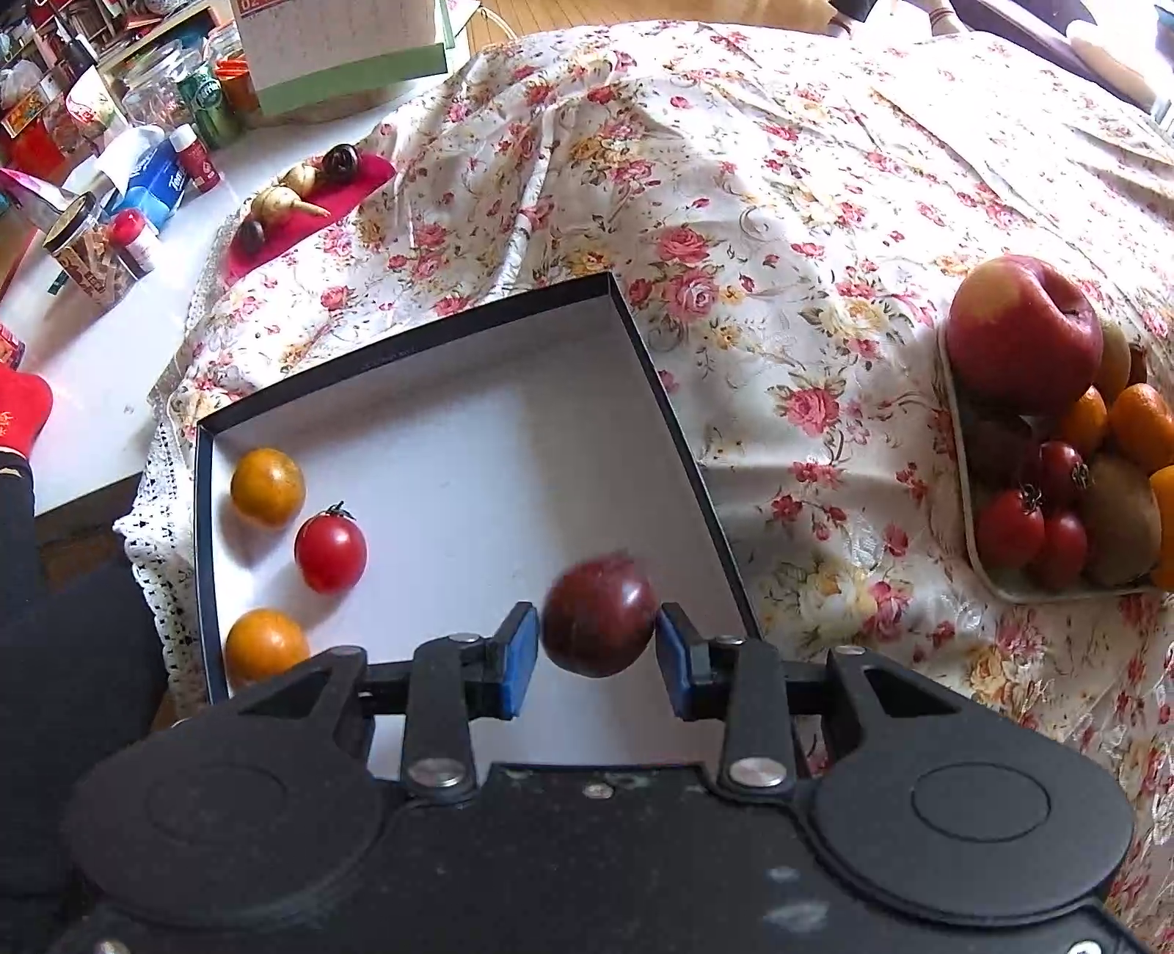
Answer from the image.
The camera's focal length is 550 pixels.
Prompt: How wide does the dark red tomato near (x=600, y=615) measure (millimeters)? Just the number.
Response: 27

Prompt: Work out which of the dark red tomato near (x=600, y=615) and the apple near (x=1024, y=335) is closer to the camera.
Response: dark red tomato

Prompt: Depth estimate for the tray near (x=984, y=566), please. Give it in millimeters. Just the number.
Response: 187

